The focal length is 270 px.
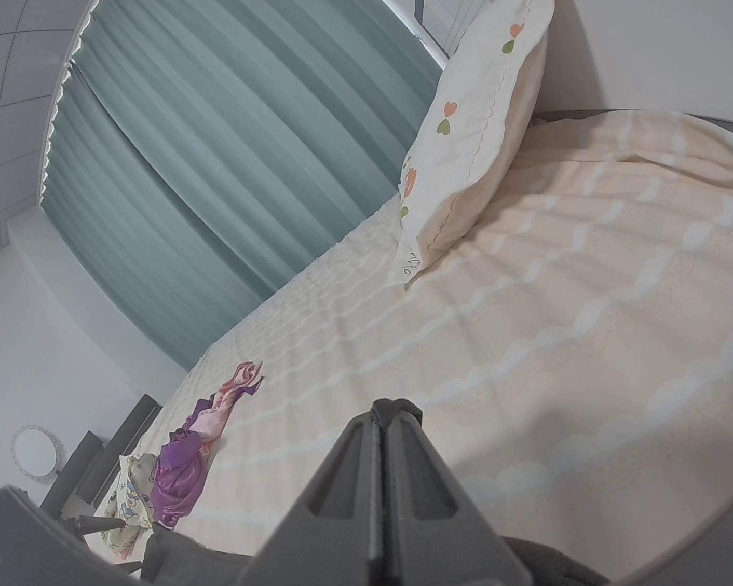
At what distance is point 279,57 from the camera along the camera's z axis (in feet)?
3.144

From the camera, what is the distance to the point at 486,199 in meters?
0.305

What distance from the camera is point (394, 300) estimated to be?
350 millimetres

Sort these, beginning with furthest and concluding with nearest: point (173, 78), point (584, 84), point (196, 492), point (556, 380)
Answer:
point (173, 78)
point (196, 492)
point (584, 84)
point (556, 380)

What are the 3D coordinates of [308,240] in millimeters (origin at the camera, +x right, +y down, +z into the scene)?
(-327, -290, 1462)

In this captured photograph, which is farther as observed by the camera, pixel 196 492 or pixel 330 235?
pixel 330 235

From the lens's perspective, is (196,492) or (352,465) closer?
(352,465)

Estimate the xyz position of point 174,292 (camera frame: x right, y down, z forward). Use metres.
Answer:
(-1.478, 0.011, 1.810)

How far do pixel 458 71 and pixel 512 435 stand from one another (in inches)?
15.22

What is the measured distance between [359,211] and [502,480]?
133.5 cm

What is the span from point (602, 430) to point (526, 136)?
0.474 meters

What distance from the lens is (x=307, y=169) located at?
1.254 meters

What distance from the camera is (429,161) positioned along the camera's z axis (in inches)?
12.80

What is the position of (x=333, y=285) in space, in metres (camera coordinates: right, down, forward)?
(-0.077, -0.016, 0.618)

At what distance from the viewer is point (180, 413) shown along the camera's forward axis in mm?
818

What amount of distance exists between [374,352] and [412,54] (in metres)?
1.296

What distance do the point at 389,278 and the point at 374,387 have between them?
0.612ft

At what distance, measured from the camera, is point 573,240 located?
19.4 centimetres

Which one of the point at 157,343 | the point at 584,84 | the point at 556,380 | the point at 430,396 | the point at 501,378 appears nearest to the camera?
the point at 556,380

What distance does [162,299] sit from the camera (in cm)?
189.6

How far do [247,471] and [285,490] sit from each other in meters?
0.102

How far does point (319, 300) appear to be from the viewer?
2.024 ft
